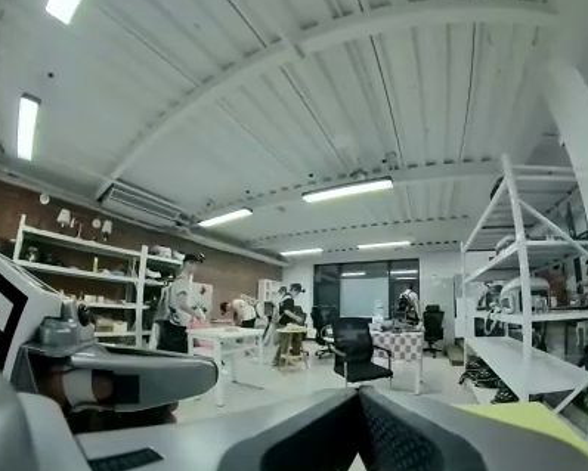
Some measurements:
In this picture, how far from the camera is the point at (513, 384)?

Its depth is about 2.2ft.

Point to any cloth.

(537, 420)

